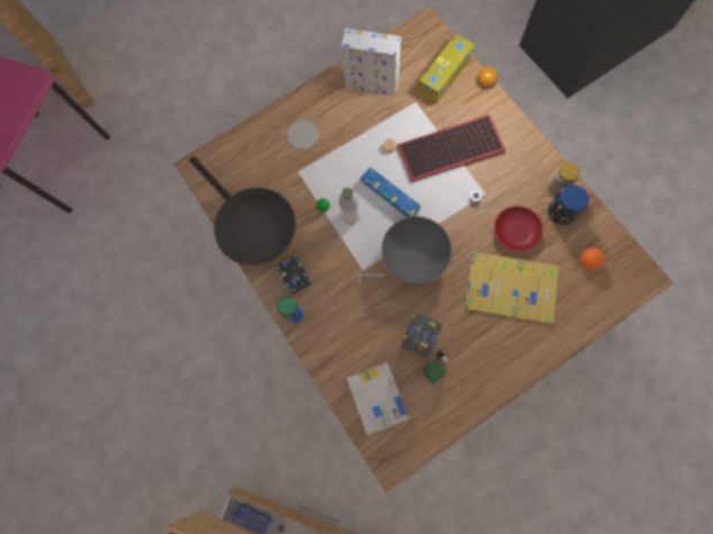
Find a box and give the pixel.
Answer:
(371, 60)

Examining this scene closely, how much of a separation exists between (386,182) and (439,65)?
403 mm

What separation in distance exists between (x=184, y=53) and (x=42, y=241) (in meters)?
1.089

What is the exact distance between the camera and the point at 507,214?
1.524 m

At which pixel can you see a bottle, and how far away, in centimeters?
(349,206), 142.5 centimeters

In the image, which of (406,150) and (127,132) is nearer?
(406,150)

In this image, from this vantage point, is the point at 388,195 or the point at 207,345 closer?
the point at 388,195

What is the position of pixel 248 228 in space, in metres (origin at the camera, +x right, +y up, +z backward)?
(-0.321, 0.113, -1.562)

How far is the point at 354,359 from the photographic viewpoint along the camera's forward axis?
1451 millimetres

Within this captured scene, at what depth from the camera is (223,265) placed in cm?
224.5

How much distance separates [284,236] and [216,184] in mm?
253

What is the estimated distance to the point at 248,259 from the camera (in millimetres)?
1535

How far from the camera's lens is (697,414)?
78.50 inches

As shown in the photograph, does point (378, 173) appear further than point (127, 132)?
No

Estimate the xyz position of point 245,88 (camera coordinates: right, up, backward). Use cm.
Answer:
(-52.2, 83.9, -246.6)

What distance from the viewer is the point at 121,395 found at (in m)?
2.124

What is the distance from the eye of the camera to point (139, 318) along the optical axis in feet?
7.228

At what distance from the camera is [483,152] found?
157.1 centimetres

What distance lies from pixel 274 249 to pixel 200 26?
1.605 m
